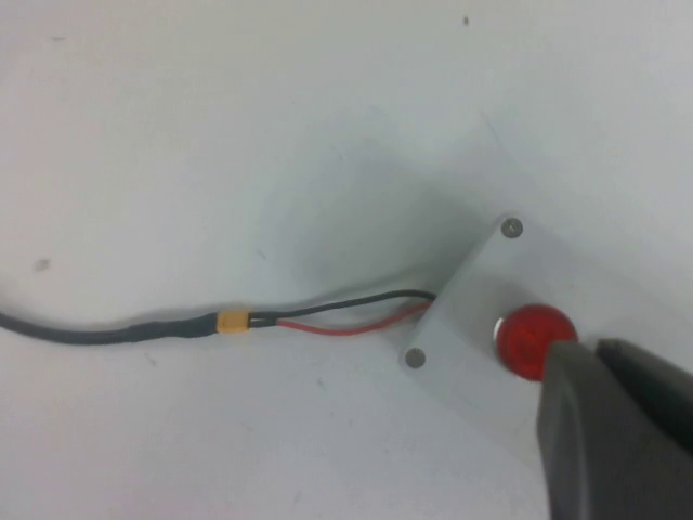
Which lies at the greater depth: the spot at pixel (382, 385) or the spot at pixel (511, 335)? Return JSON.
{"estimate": "spot at pixel (382, 385)"}
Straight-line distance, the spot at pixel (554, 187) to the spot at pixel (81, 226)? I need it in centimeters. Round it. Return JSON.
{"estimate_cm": 24}
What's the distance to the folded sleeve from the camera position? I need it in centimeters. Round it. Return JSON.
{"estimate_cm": null}
